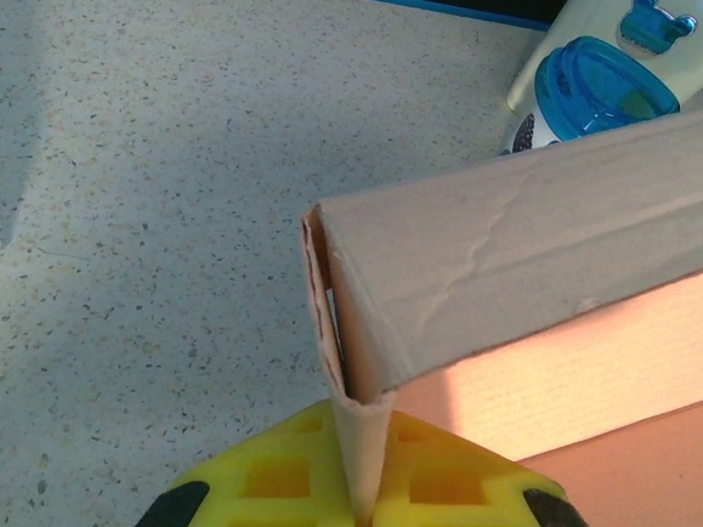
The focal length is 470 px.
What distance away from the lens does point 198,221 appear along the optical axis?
0.962 feet

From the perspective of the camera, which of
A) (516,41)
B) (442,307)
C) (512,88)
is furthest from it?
(516,41)

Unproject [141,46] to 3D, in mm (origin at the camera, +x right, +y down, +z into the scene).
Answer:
(-156, -161, 351)

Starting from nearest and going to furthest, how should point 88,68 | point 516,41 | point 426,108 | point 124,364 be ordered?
1. point 124,364
2. point 88,68
3. point 426,108
4. point 516,41

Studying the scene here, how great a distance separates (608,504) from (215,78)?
35.2 cm

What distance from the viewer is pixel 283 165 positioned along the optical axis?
0.332 metres

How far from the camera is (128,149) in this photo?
304 millimetres

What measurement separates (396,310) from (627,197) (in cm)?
4.3

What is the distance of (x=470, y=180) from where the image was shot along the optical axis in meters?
0.077

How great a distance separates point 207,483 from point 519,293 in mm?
48

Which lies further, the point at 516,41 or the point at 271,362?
the point at 516,41

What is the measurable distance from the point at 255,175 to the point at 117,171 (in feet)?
0.280

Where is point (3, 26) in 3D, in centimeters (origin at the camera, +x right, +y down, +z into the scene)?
(-23.9, -16.3, 32.5)

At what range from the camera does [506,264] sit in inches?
2.42

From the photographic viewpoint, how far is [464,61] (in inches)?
17.91

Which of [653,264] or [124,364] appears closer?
[653,264]

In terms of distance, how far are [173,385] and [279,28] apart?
30.9cm

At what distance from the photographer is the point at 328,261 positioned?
7.5cm

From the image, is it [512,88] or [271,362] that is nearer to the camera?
[271,362]

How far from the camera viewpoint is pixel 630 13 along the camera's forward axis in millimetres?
327

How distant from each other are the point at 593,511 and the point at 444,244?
12.0cm

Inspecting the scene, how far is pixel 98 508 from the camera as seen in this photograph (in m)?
0.210

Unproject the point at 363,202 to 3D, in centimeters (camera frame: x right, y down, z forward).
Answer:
(0.2, -1.0, 7.4)
